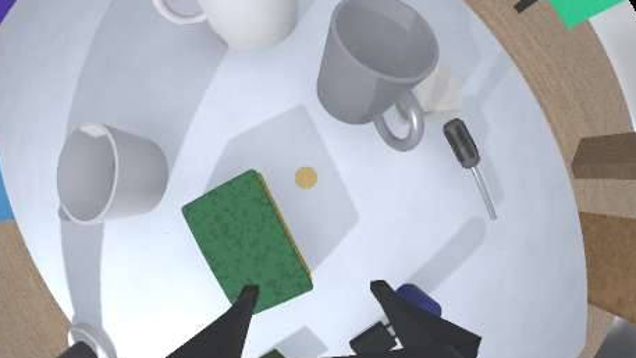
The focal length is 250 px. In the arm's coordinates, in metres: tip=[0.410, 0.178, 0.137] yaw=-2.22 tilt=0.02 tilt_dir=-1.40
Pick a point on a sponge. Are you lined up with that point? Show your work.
Sponge: at (248, 241)
Spot straight below the gripper: (308, 256)
Offset right in the picture ≈ -0.048 m
Offset up in the picture ≈ 0.022 m
Picture right, in the arm's axes = (cos(yaw), sin(yaw)) = (cos(-2.22), sin(-2.22)) = (-0.605, -0.797)
Picture up, in the arm's axes = (-sin(yaw), cos(yaw)) = (0.797, -0.605)
Move = offset right × picture right + offset up × picture up = -0.048 × (-0.605, -0.797) + 0.022 × (0.797, -0.605) = (0.047, 0.025) m
New position = tip + move = (0.410, 0.178) + (0.047, 0.025) = (0.457, 0.203) m
Distance to move = √(0.047² + 0.025²) = 0.053 m
Lined up (within 0.02 m)? 0.053 ≥ 0.02, so no
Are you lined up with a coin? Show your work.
Coin: at (305, 177)
Spot straight below the gripper: (308, 256)
Offset right in the picture ≈ -0.002 m
Offset up in the picture ≈ 0.072 m
Picture right, in the arm's axes = (cos(yaw), sin(yaw)) = (cos(-2.22), sin(-2.22)) = (-0.605, -0.797)
Picture up, in the arm's axes = (-sin(yaw), cos(yaw)) = (0.797, -0.605)
Move = offset right × picture right + offset up × picture up = -0.002 × (-0.605, -0.797) + 0.072 × (0.797, -0.605) = (0.059, -0.042) m
New position = tip + move = (0.410, 0.178) + (0.059, -0.042) = (0.469, 0.136) m
Distance to move = √(0.059² + (-0.042)²) = 0.072 m
Lined up (within 0.02 m)? 0.072 ≥ 0.02, so no
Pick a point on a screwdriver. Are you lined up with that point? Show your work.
Screwdriver: at (466, 155)
Spot straight below the gripper: (308, 256)
Offset right in the picture ≈ 0.157 m
Offset up in the picture ≈ 0.094 m
Picture right, in the arm's axes = (cos(yaw), sin(yaw)) = (cos(-2.22), sin(-2.22)) = (-0.605, -0.797)
Picture up, in the arm's axes = (-sin(yaw), cos(yaw)) = (0.797, -0.605)
Move = offset right × picture right + offset up × picture up = 0.157 × (-0.605, -0.797) + 0.094 × (0.797, -0.605) = (-0.020, -0.182) m
New position = tip + move = (0.410, 0.178) + (-0.020, -0.182) = (0.390, -0.004) m
Distance to move = √((-0.020)² + (-0.182)²) = 0.183 m
Lined up (within 0.02 m)? 0.183 ≥ 0.02, so no
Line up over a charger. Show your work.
Charger: at (373, 340)
Spot straight below the gripper: (308, 256)
Offset right in the picture ≈ 0.065 m
Offset up in the picture ≈ -0.089 m
Picture right, in the arm's axes = (cos(yaw), sin(yaw)) = (cos(-2.22), sin(-2.22)) = (-0.605, -0.797)
Picture up, in the arm's axes = (-sin(yaw), cos(yaw)) = (0.797, -0.605)
Move = offset right × picture right + offset up × picture up = 0.065 × (-0.605, -0.797) + (-0.089) × (0.797, -0.605) = (-0.110, 0.002) m
New position = tip + move = (0.410, 0.178) + (-0.110, 0.002) = (0.300, 0.180) m
Distance to move = √((-0.110)² + 0.002²) = 0.110 m
Already lined up (within 0.02 m)? 0.110 ≥ 0.02, so no
